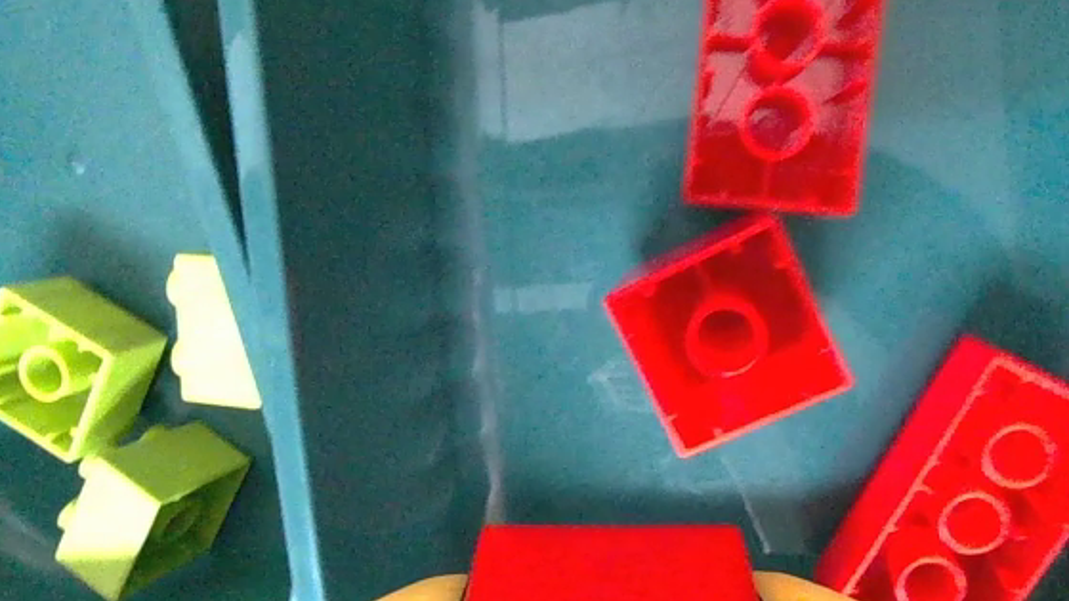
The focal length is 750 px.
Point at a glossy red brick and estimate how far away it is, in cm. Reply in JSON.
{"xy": [720, 325], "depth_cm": 13.3}
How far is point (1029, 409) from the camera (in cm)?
14.3
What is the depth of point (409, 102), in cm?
15.0
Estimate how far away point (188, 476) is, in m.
0.178
